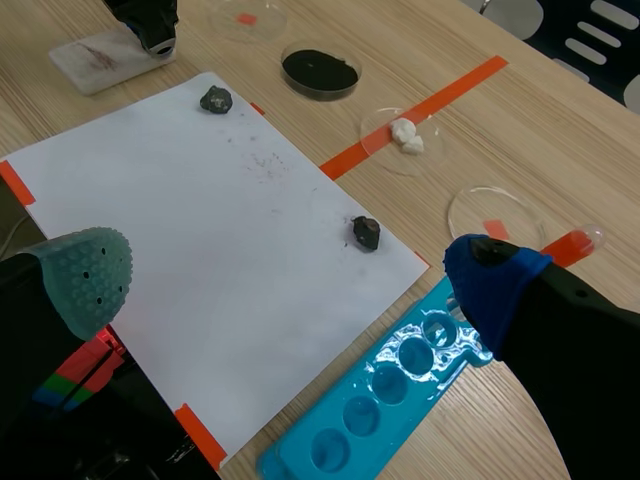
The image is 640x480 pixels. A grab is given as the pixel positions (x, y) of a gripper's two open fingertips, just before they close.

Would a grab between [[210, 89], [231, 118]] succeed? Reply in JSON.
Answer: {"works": true}

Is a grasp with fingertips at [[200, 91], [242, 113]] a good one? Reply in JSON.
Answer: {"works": true}

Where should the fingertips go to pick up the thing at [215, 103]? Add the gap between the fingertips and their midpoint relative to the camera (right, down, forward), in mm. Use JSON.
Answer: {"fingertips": [[212, 123], [223, 85]], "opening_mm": 55, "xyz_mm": [-105, -129, 376]}

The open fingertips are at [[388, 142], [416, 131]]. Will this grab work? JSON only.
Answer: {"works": true}

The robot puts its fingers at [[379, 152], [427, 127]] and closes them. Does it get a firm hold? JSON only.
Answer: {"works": true}

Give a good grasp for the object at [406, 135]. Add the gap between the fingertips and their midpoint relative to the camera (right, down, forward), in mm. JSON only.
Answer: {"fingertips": [[382, 143], [425, 134]], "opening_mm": 51, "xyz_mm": [78, -99, 393]}

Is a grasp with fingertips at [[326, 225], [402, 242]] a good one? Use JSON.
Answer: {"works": true}

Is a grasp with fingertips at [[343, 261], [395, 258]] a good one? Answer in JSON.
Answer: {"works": false, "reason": "misses"}

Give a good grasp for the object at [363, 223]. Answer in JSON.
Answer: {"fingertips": [[341, 233], [387, 237]]}

